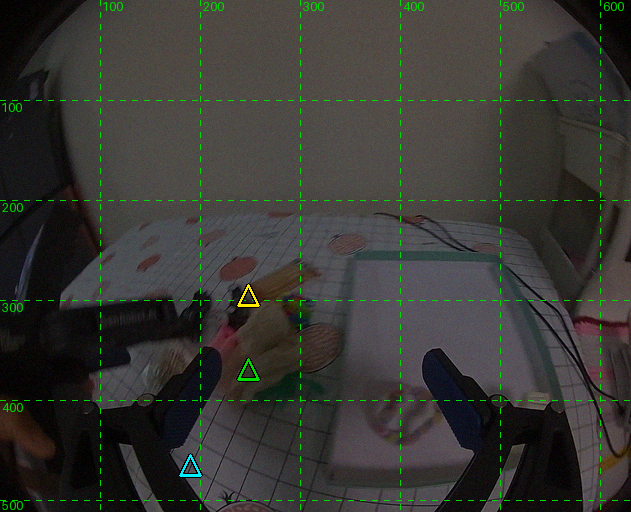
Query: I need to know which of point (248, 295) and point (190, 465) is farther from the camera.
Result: Comparing how far point (248, 295) and point (190, 465) are from the camera, the farther is point (248, 295).
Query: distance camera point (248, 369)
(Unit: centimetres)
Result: Relative to the camera, point (248, 369) sits at a depth of 20.3 cm.
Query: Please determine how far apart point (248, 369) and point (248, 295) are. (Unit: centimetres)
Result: From point (248, 369) to point (248, 295) it is 16.3 cm.
